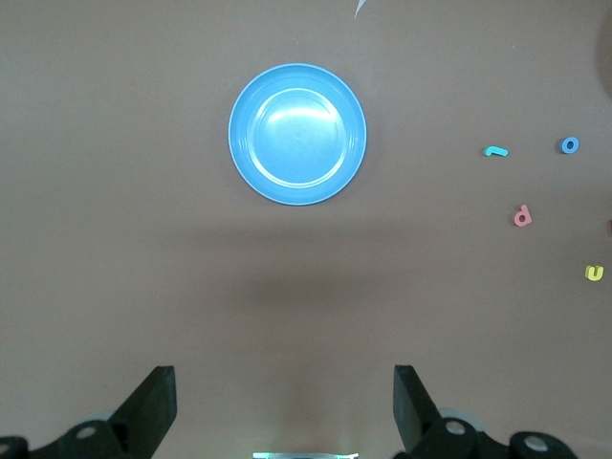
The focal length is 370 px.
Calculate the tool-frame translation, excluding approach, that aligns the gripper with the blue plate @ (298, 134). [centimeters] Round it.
left by 1 centimeter, up by 17 centimeters
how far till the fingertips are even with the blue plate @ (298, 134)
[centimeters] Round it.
40 centimeters
